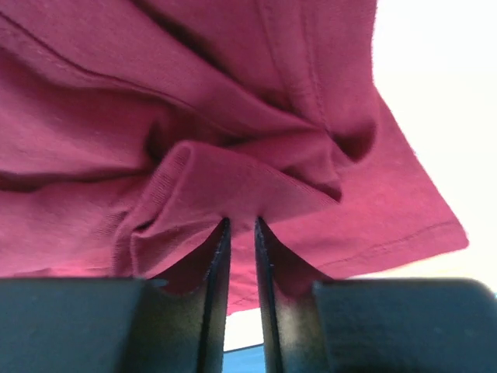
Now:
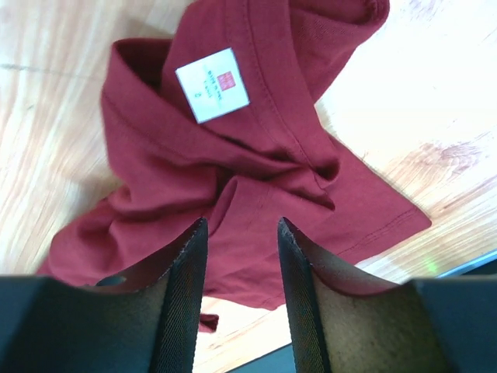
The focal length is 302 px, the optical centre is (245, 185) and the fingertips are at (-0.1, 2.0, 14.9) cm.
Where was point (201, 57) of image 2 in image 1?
out of view
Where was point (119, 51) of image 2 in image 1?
out of view
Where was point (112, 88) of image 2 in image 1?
out of view
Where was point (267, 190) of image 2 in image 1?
[243, 165]
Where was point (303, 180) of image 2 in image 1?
[309, 152]
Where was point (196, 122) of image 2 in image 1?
out of view
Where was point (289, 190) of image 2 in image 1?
[283, 167]
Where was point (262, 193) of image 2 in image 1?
[233, 169]
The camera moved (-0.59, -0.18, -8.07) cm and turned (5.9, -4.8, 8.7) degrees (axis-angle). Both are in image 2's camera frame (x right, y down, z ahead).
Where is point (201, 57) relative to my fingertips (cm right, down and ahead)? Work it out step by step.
In image 1: out of view, so can't triangulate
Estimated depth: about 13.1 cm
Right of the camera = (x - centre x) * depth / focal length = (201 - 245) * 13.1 / 302 = -1.9 cm
Down from the camera = (y - centre y) * depth / focal length = (57 - 185) * 13.1 / 302 = -5.6 cm
From the fingertips = (right, down, depth) - fingertips = (-1.9, -5.6, 13.1) - (-0.1, 2.0, 14.9) = (-1.8, -7.6, -1.8) cm
Between the fingers? no
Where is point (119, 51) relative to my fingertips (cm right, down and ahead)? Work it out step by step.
In image 1: out of view, so can't triangulate
Estimated depth: about 14.2 cm
Right of the camera = (x - centre x) * depth / focal length = (119 - 245) * 14.2 / 302 = -5.9 cm
Down from the camera = (y - centre y) * depth / focal length = (51 - 185) * 14.2 / 302 = -6.3 cm
From the fingertips = (right, down, depth) - fingertips = (-5.9, -6.3, 14.2) - (-0.1, 2.0, 14.9) = (-5.8, -8.3, -0.7) cm
Between the fingers? no
